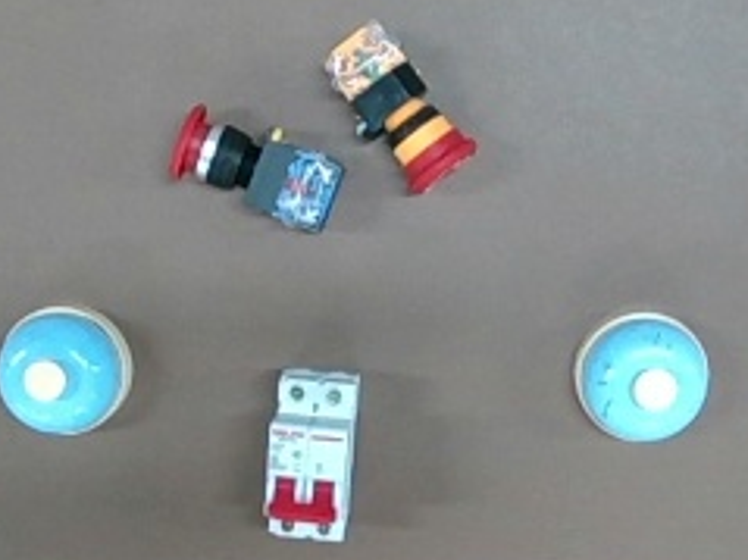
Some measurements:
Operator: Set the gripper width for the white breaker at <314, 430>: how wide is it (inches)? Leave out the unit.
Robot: 1.5
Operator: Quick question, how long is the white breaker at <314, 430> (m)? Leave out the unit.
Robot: 0.076
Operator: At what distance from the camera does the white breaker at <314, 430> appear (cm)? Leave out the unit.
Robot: 54.8
